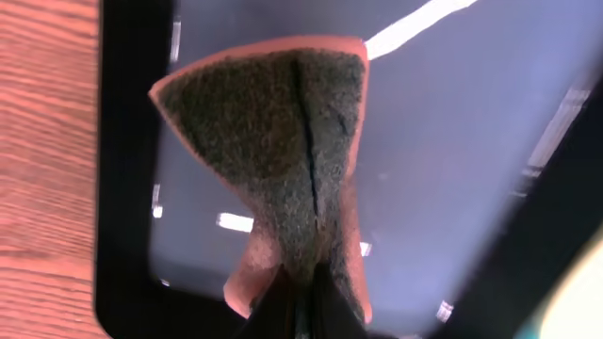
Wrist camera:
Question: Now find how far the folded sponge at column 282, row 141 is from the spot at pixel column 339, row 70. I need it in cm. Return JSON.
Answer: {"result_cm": 2.3}

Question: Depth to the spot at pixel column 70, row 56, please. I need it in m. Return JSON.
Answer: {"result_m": 0.134}

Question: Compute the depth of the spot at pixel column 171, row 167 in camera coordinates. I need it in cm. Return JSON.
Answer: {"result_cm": 14.7}

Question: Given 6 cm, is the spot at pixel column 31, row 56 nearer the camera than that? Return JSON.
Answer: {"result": false}

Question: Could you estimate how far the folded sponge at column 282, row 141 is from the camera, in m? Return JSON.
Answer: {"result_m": 0.080}

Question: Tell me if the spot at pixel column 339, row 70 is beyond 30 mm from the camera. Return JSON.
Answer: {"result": true}

